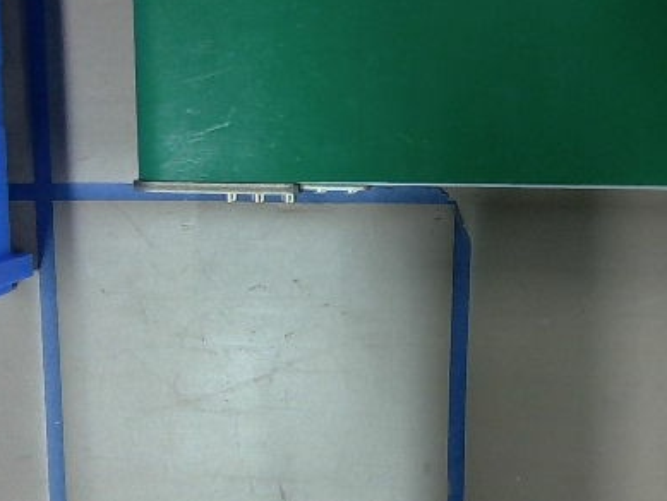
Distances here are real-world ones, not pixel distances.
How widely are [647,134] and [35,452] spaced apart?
392 millimetres

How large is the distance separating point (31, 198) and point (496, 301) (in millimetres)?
273

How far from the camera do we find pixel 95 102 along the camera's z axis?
45.8cm

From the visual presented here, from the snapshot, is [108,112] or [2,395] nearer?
[108,112]

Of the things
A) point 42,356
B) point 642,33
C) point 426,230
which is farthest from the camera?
point 42,356

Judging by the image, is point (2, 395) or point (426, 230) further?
point (2, 395)

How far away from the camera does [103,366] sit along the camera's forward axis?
481mm

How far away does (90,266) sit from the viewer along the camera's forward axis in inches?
18.61

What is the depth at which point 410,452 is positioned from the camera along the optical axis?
0.473m

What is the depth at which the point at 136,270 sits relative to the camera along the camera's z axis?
47.1 centimetres

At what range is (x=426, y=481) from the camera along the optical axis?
47.5 cm

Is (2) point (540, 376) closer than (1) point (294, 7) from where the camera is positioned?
No

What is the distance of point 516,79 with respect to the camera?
0.373 metres

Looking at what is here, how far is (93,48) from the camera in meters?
0.454

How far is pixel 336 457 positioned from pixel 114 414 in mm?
135

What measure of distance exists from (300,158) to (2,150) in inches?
7.24

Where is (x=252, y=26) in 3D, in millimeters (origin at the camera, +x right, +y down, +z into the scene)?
(-38, -105, 379)

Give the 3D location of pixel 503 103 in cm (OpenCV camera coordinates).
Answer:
(8.1, -7.0, 37.4)

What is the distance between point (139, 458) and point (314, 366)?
121mm

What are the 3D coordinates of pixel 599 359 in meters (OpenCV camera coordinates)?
(0.156, 0.064, 0.456)

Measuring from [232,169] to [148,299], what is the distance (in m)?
0.124

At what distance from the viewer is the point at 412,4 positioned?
0.372 meters

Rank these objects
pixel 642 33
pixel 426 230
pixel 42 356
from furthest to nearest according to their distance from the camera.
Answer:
pixel 42 356
pixel 426 230
pixel 642 33
